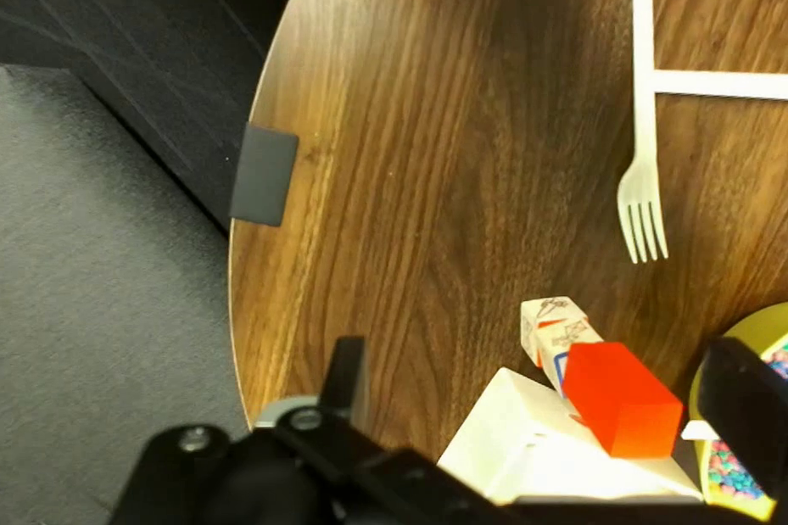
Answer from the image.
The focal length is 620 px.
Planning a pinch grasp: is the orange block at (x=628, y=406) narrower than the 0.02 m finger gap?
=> No.
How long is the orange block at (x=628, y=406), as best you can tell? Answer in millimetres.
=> 67
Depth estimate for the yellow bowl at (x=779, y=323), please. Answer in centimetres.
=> 35.5
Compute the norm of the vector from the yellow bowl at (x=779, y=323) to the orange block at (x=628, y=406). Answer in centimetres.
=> 14.9
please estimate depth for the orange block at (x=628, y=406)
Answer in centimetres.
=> 26.6
